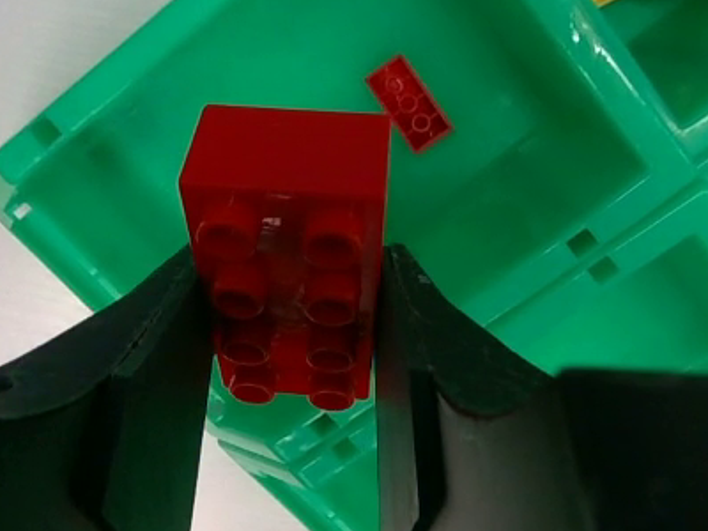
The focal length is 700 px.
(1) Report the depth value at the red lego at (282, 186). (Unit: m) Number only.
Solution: 0.107
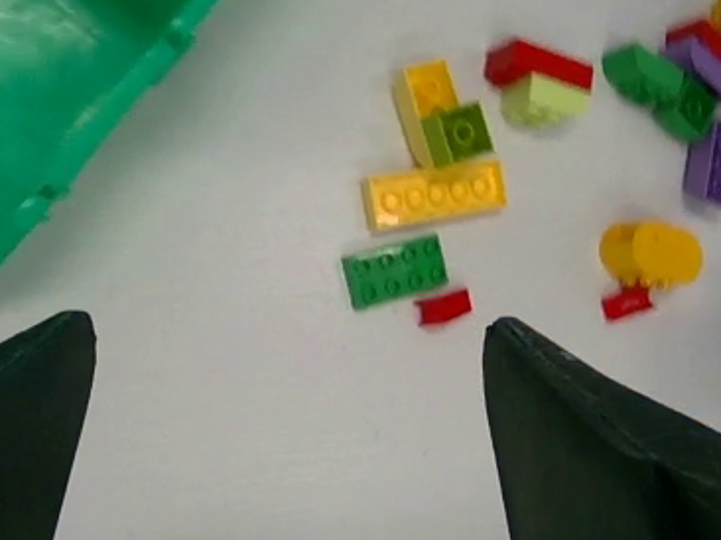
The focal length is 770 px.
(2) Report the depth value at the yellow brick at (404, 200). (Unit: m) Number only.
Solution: 0.458
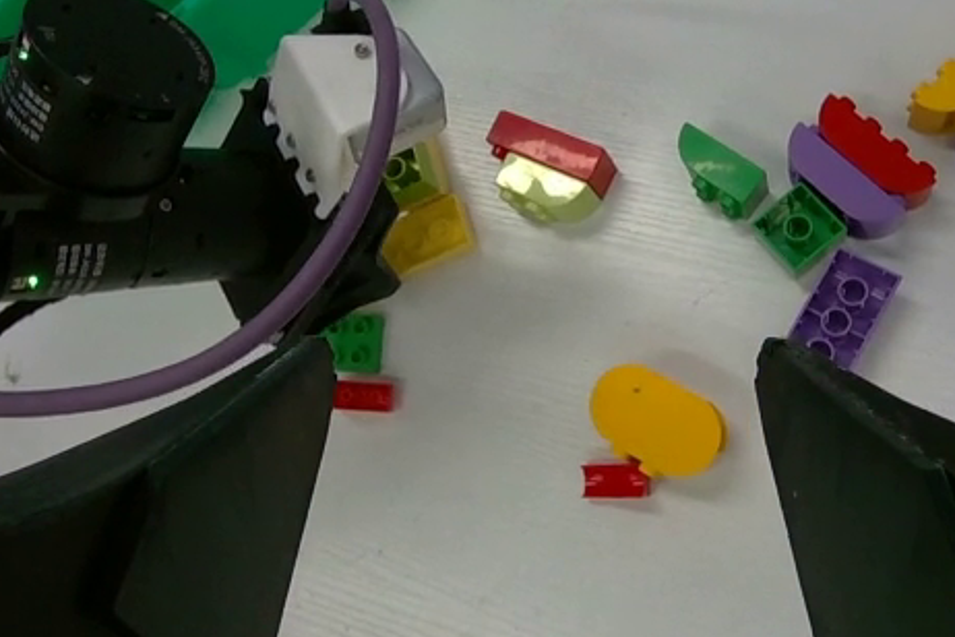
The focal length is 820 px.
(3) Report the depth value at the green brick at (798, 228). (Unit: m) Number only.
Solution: 0.394
